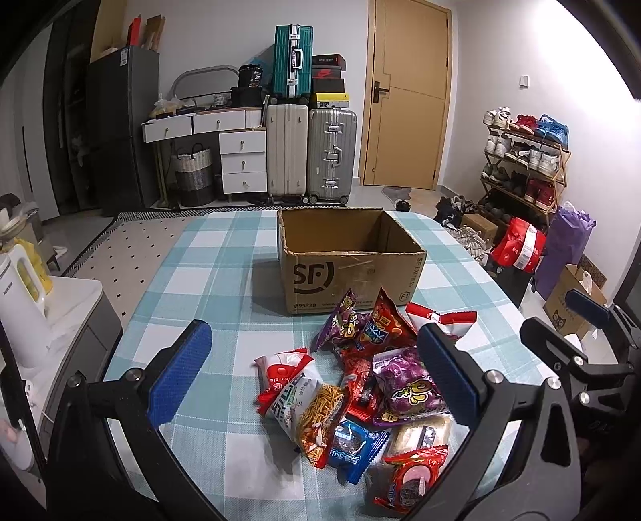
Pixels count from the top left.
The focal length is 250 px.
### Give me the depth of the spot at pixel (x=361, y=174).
2.92 metres

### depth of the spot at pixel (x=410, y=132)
2.69 metres

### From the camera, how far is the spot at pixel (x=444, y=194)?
2.99 metres

